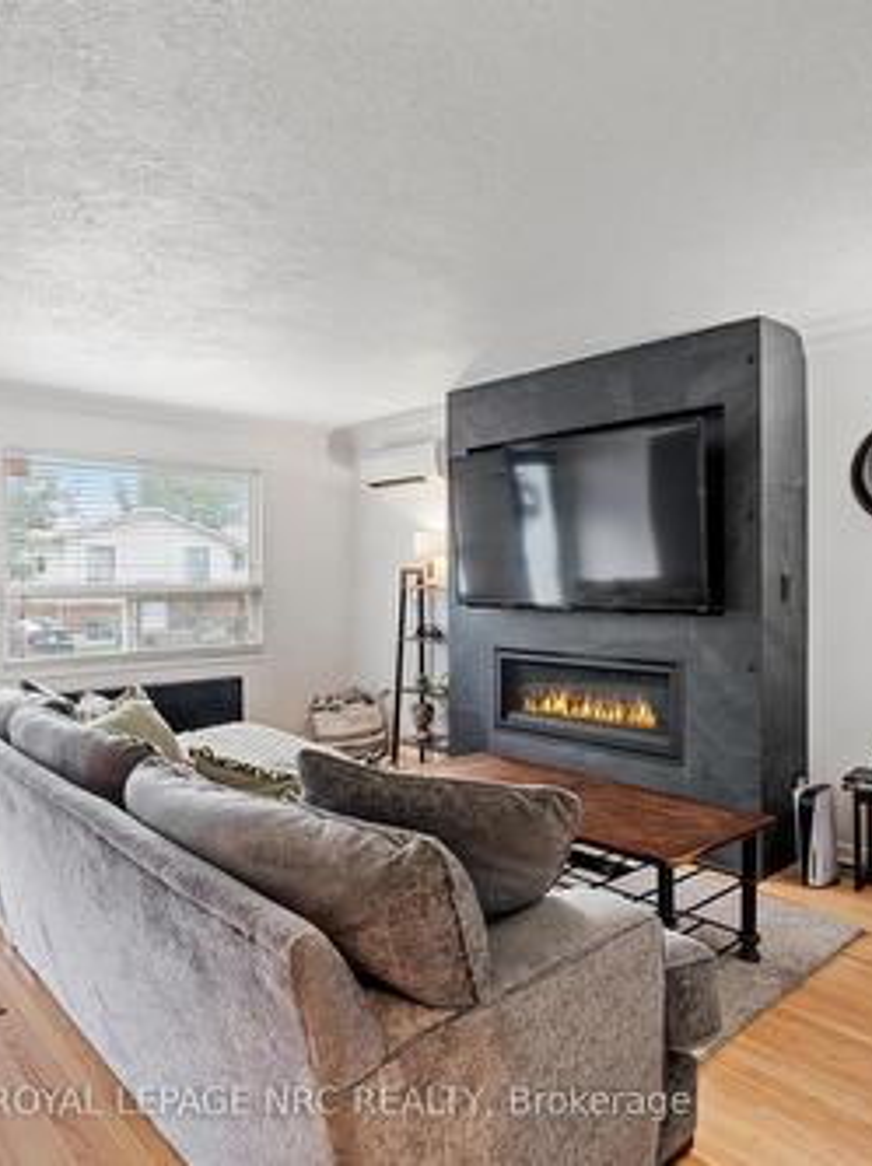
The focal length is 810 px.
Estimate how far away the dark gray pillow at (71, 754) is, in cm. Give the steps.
Edge pixels: (8, 720), (130, 775)
Physical size ≈ 35.2 cm
Apparent size = √((130 - 8)² + (775 - 720)²) = 134 px
Distance = focal length · physical size / apparent size = 810 · 35.2 / 134 = 212.8 cm
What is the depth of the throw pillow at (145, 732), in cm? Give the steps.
Edge pixels: (94, 717), (186, 760)
Physical size ≈ 34.9 cm
Apparent size = √((186 - 94)² + (760 - 717)²) = 102 px
Distance = focal length · physical size / apparent size = 810 · 34.9 / 102 = 277.1 cm
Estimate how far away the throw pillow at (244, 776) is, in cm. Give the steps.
Edge pixels: (187, 757), (301, 793)
Physical size ≈ 35.3 cm
Apparent size = √((301 - 187)² + (793 - 757)²) = 120 px
Distance = focal length · physical size / apparent size = 810 · 35.3 / 120 = 238.3 cm
